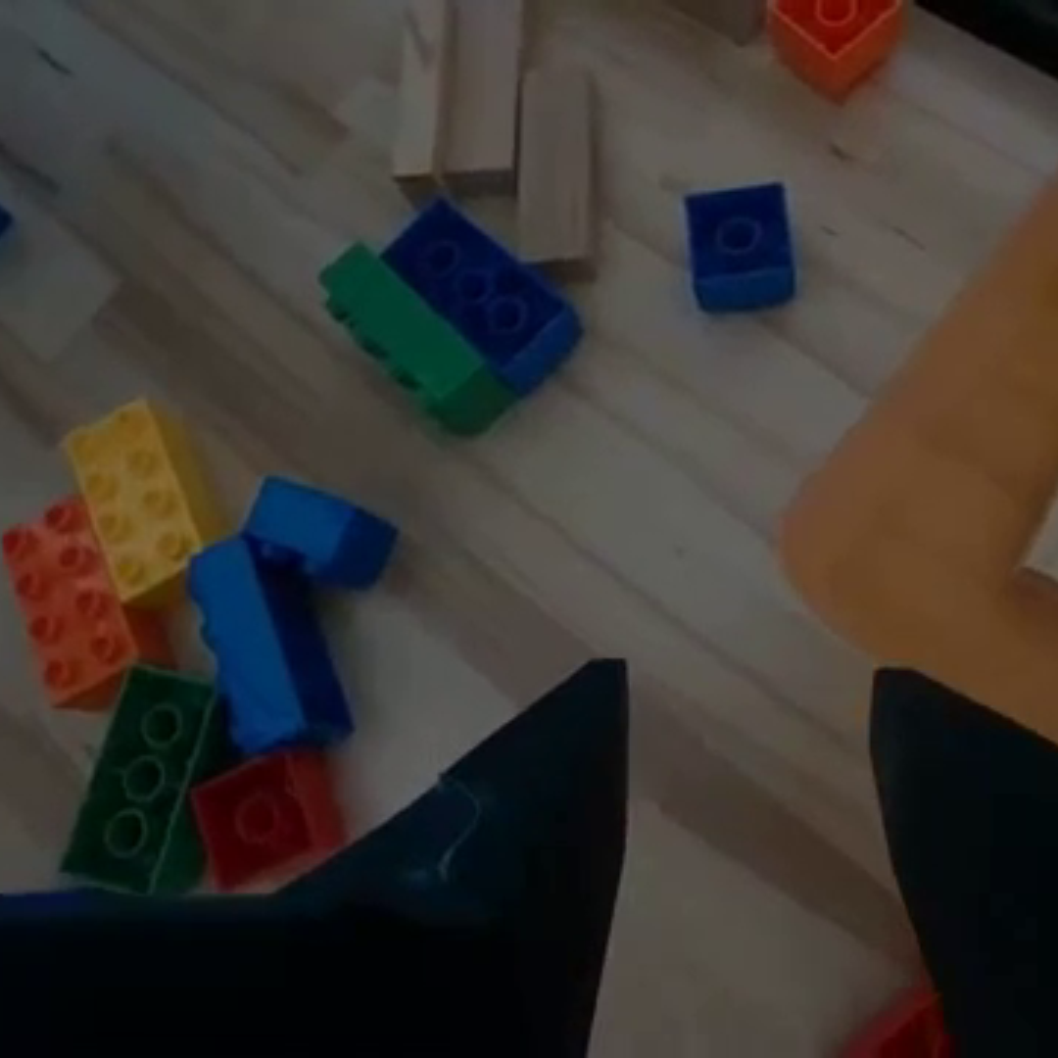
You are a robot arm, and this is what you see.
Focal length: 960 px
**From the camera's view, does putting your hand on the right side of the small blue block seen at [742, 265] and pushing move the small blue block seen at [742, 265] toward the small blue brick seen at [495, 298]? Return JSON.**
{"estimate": "yes"}

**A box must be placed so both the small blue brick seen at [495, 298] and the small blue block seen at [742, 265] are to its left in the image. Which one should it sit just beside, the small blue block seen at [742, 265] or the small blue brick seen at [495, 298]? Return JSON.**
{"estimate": "the small blue block"}

